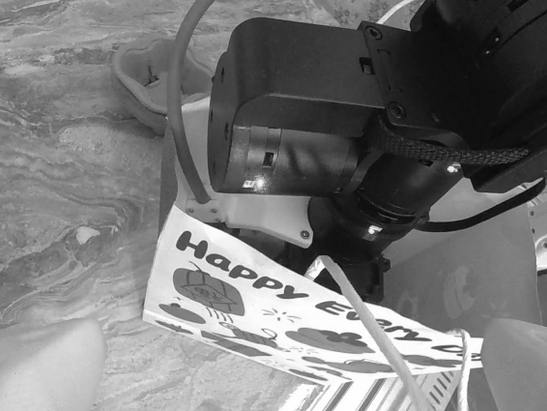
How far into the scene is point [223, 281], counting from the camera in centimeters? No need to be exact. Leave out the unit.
21
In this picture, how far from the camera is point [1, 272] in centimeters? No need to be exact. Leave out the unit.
36
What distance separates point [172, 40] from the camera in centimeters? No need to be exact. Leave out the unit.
45
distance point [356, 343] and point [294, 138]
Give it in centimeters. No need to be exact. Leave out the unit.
17
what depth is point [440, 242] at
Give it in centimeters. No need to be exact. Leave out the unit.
33
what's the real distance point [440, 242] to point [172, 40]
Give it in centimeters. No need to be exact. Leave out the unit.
38
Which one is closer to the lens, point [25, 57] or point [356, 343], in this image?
point [356, 343]
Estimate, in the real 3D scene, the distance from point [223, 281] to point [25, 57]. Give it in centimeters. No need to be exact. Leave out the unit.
43
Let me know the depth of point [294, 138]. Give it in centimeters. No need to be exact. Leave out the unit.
14
